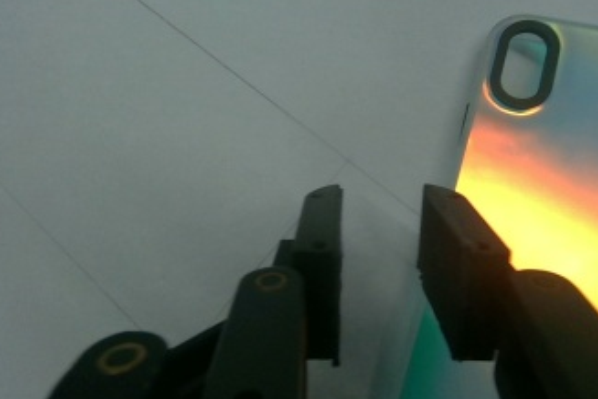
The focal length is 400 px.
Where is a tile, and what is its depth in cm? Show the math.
Position in the image: (152, 161)
Edge pixels: (40, 222), (187, 41)
Apparent span = √((187 - 40)² + (222 - 41)²) = 233 px
True span ≈ 9.0 cm
Distance from the camera = focal length · true span / apparent span = 400 · 9.0 / 233 = 15.5 cm
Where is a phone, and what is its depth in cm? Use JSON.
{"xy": [591, 132], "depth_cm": 13.1}
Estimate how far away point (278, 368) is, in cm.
5.1
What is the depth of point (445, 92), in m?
0.142
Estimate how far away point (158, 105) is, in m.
0.154
